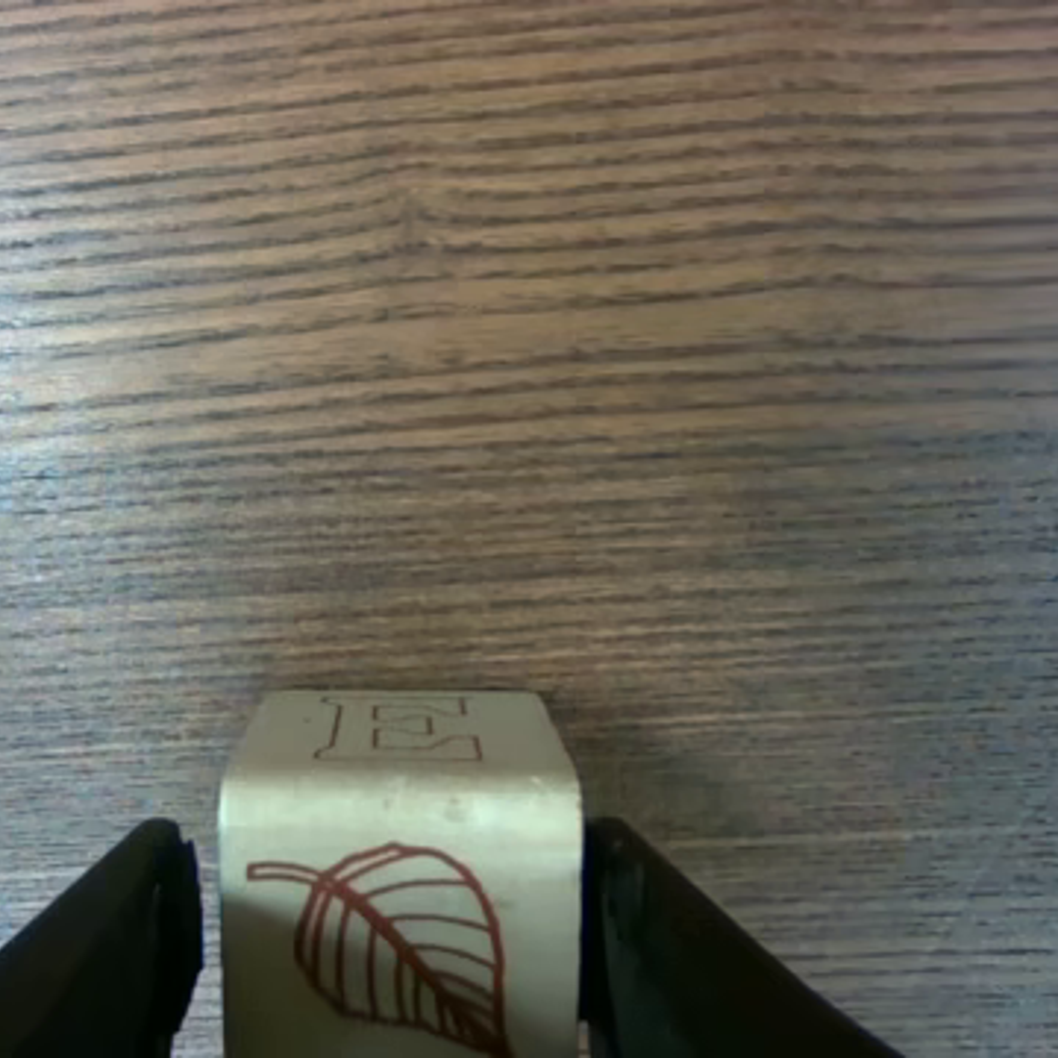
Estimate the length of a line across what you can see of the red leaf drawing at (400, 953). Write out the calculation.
Physical span ≈ 1.7 cm
Edges: (298, 960), (500, 947)
Apparent span = sqrt((500 - 298)^2 + (960 - 947)^2) = 202 px
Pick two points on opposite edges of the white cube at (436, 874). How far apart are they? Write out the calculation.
Physical span ≈ 2.9 cm
Edges: (221, 874), (577, 874)
Apparent span = 577 - 221 = 356 px
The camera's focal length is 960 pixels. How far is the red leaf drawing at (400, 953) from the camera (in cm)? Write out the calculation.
Depth = focal length * physical span / apparent span = 960 * 1.7 / 202 = 8.1 cm
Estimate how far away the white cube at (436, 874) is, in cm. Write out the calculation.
Depth = focal length * physical span / apparent span = 960 * 2.9 / 356 = 7.8 cm
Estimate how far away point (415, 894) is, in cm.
7.8
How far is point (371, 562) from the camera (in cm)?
10.8
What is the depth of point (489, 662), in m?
0.108
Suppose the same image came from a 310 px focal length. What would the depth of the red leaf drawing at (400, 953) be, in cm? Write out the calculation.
Depth = focal length * physical span / apparent span = 310 * 1.7 / 202 = 2.6 cm
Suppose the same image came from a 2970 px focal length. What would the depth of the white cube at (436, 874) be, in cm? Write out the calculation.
Depth = focal length * physical span / apparent span = 2970 * 2.9 / 356 = 24.2 cm
